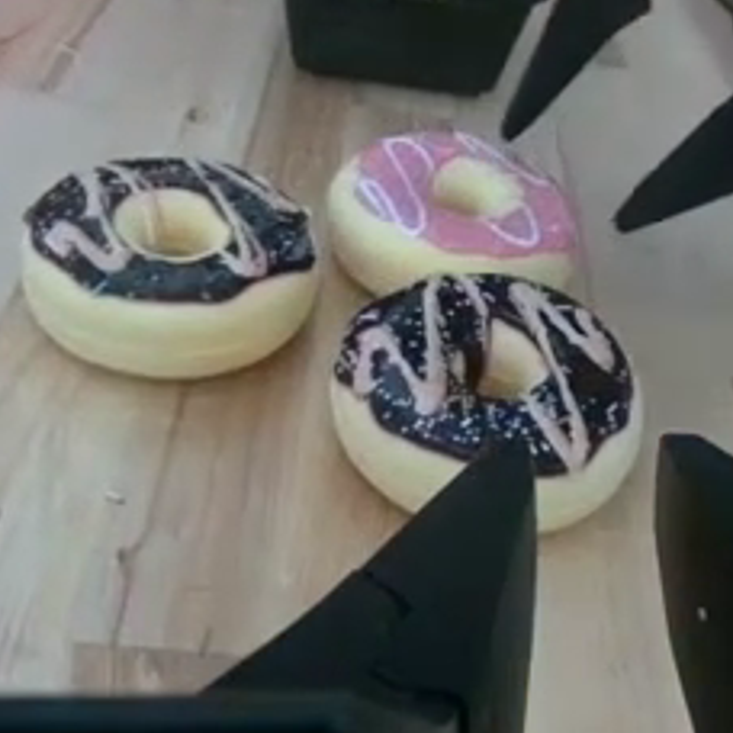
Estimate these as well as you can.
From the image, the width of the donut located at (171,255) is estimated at three inches.
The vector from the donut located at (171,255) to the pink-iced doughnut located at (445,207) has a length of three inches.
